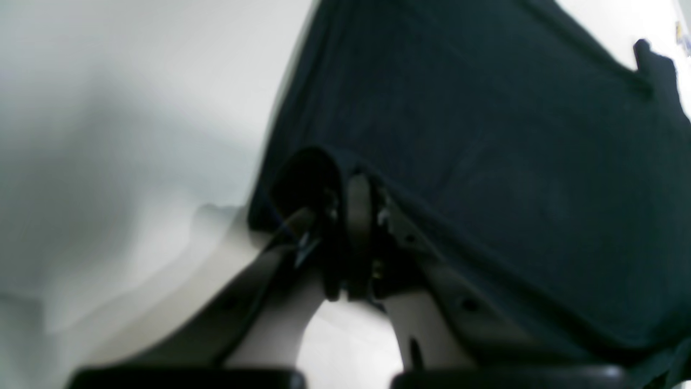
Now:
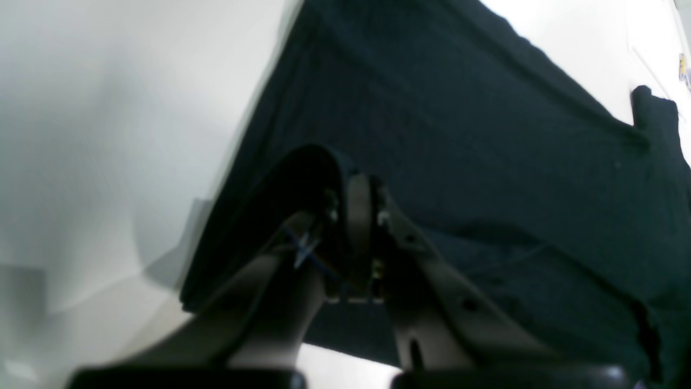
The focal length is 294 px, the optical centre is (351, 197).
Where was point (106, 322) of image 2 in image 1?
[197, 191]
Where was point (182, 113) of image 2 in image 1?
[249, 25]
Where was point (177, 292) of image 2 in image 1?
[252, 172]
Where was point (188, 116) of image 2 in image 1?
[254, 28]
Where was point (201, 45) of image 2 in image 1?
out of view
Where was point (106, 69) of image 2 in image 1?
out of view
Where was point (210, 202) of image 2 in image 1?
[276, 101]
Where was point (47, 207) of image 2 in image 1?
[147, 93]
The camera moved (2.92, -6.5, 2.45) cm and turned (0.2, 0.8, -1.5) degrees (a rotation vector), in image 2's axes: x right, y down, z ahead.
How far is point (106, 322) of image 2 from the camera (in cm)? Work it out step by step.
In image 1: (197, 191)
Lens distortion: small
Without the rotation = (197, 191) rotated by (-0.2, -0.8, 1.5) degrees = (192, 188)
Parallax in y = 188 - 322 = -134 px
Pixels from centre = 188 - 197 = -9 px
Depth = (focal length · move down - pixels from centre · move ahead) / parallax = (294 · (-6.5) - (-9) · 2.45) / (-134) = (-1911 - (-22.05)) / (-134) = -1888.95 / (-134) = 14.1 cm
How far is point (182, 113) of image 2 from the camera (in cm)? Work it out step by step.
In image 1: (249, 25)
Lens distortion: small
Without the rotation = (249, 25) rotated by (-0.2, -0.8, 1.5) degrees = (249, 23)
Parallax in y = 23 - 113 = -90 px
Pixels from centre = 23 - 197 = -174 px
Depth = (focal length · move down - pixels from centre · move ahead) / parallax = (294 · (-6.5) - (-174) · 2.45) / (-90) = (-1911 - (-426.3)) / (-90) = -1484.7 / (-90) = 16.5 cm
